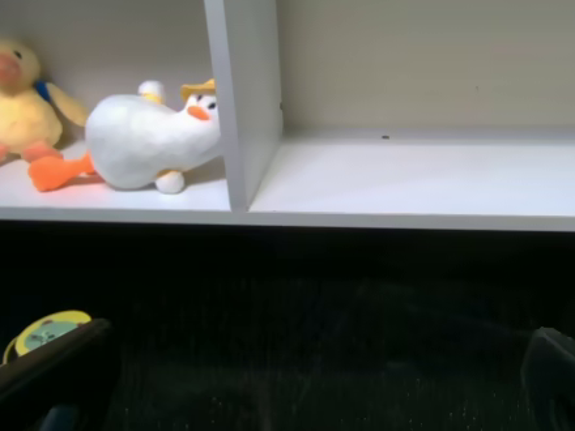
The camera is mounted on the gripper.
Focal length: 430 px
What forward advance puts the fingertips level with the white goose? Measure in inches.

The white goose: 9.5 inches.

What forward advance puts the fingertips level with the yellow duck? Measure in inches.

The yellow duck: 12.7 inches.

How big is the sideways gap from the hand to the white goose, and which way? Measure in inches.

Approximately 5.5 inches left.

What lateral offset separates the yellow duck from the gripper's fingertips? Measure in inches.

12.2 inches left to line up with the yellow duck.

